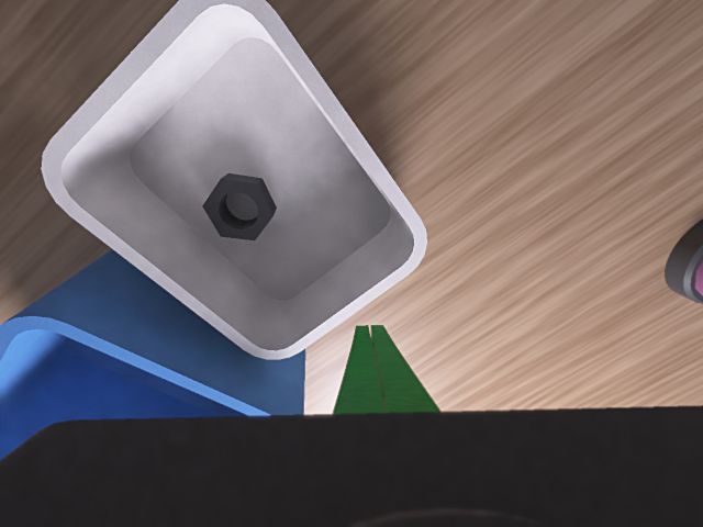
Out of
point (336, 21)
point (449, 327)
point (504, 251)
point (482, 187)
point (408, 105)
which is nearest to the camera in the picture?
point (336, 21)

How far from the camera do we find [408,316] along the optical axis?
28.4 cm

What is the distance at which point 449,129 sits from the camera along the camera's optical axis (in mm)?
219

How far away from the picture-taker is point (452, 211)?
245mm

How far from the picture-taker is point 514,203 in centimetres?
24.8

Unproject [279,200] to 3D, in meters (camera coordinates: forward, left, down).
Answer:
(0.224, 0.051, -0.045)

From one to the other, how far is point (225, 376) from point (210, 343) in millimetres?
26

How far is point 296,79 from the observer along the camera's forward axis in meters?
0.193

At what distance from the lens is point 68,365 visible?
25.1 centimetres

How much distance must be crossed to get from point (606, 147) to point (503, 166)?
81 millimetres

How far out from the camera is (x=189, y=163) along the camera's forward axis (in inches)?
8.14

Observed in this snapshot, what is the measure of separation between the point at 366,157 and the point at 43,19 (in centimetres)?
19.2

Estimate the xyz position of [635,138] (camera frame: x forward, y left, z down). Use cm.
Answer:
(23.7, -21.4, -9.4)

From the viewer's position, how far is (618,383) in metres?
0.358

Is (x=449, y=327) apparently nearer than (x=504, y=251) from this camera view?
No

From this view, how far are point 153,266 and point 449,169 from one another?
0.663ft

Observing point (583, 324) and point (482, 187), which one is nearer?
point (482, 187)
